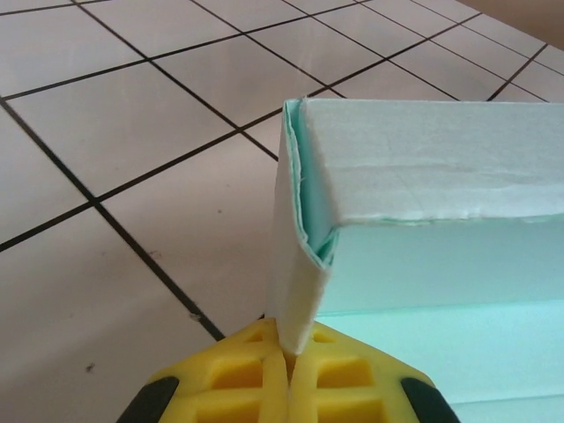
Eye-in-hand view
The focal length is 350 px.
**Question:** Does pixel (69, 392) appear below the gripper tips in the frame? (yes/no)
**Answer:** Yes.

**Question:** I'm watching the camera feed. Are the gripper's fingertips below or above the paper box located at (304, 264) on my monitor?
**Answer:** Below.

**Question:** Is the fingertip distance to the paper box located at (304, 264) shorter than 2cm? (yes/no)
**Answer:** No.

